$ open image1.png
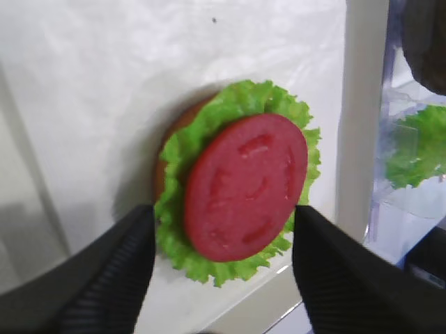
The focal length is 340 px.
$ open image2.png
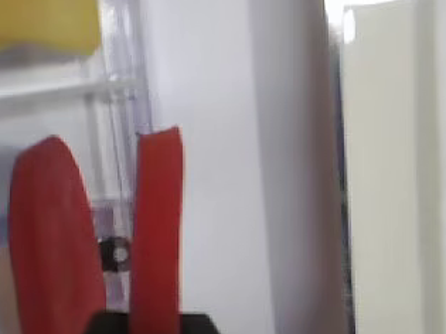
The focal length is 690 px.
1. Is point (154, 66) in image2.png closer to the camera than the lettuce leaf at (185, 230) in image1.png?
No.
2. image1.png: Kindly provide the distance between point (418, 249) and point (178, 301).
42.4 centimeters.
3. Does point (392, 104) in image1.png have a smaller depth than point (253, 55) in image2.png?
No.
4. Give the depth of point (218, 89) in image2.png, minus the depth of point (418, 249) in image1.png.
-26.9 centimeters.
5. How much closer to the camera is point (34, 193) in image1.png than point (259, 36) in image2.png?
8.5 centimeters.
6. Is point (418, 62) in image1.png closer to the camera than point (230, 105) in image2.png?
No.
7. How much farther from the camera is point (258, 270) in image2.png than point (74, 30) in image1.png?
10.8 centimeters.
